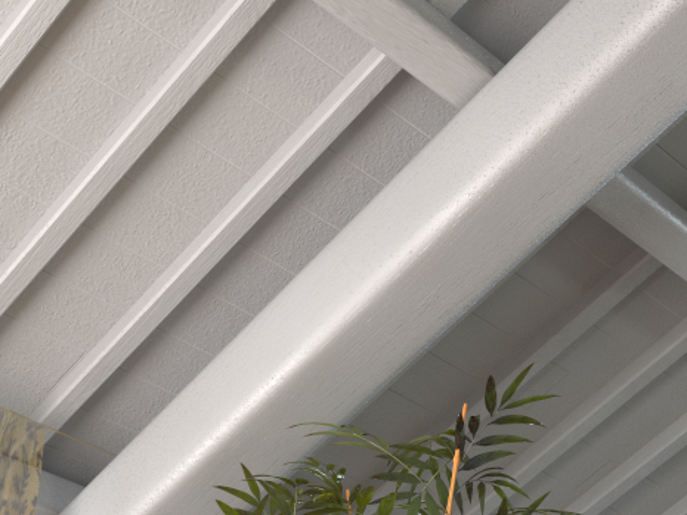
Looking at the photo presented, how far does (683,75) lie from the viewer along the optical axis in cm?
328

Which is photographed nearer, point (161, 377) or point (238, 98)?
point (238, 98)

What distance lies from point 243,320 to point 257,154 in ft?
2.10

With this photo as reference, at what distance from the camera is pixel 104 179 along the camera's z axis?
368 centimetres

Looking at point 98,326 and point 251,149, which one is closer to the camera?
point 251,149

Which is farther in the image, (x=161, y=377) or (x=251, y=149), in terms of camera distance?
(x=161, y=377)

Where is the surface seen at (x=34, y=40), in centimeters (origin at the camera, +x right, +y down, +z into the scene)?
(-79, -55, 338)

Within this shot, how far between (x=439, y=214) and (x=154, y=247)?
3.22 feet

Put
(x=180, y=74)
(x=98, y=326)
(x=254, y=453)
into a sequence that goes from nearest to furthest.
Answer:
(x=180, y=74) → (x=254, y=453) → (x=98, y=326)

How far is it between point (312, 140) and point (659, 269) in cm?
144

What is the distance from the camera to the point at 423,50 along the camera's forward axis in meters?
3.44

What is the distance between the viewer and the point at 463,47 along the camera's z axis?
3477 millimetres

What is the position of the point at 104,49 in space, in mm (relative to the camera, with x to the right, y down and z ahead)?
(-635, -549, 3510)

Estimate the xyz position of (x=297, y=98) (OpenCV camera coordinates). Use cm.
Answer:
(-13, -45, 375)

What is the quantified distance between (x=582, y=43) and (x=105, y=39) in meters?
1.23

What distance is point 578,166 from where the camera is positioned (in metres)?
3.39

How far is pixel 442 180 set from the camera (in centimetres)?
346

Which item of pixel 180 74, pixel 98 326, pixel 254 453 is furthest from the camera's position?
pixel 98 326

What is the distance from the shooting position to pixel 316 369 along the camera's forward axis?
11.9 feet

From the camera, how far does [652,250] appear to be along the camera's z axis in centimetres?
409

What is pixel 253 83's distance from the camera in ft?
12.1

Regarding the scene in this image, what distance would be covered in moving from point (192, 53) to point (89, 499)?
1464mm

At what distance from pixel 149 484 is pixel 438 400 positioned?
1249 mm
